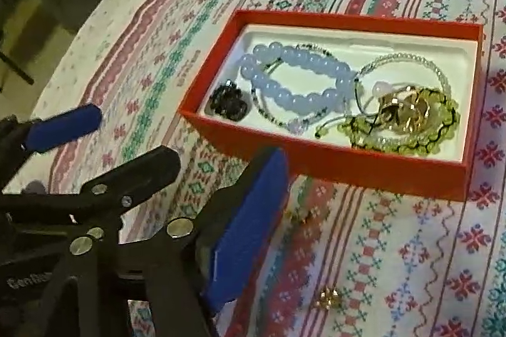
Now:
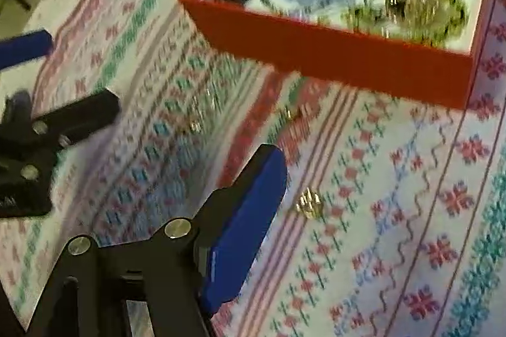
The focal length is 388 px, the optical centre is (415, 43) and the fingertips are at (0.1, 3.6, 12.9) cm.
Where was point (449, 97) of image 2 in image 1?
[448, 191]
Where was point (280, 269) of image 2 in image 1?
out of view
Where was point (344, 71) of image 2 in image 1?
[347, 176]
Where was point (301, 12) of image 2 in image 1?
[300, 124]
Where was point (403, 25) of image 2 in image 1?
[398, 131]
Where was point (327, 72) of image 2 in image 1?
[332, 176]
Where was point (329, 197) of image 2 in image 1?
[346, 291]
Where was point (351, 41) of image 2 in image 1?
[350, 154]
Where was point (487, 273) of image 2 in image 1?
out of view
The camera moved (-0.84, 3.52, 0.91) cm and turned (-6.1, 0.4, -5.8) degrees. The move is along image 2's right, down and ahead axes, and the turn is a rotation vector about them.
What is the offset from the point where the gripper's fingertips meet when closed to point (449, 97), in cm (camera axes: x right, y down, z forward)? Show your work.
In image 1: (448, 191)
Lens distortion: too large to triangulate
Depth ≈ 20.8 cm
Right of the camera = (x − centre x) × depth ÷ focal length = (449 − 415) × 20.8 ÷ 388 = 1.8 cm
Down from the camera = (y − centre y) × depth ÷ focal length = (97 − 43) × 20.8 ÷ 388 = 2.9 cm
From the fingertips = (right, down, depth) − fingertips = (1.8, 2.9, 20.8) − (0.1, 3.6, 12.9) = (1.7, -0.7, 7.9) cm
Between the fingers? no
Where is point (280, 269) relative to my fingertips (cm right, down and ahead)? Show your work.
In image 1: out of view, so can't triangulate
Depth ≈ 16.9 cm
Right of the camera ≈ -7.1 cm
Down from the camera ≈ 11.8 cm
From the fingertips = (right, down, depth) − fingertips = (-7.1, 11.8, 16.9) − (0.1, 3.6, 12.9) = (-7.2, 8.2, 4.0) cm
Between the fingers? no
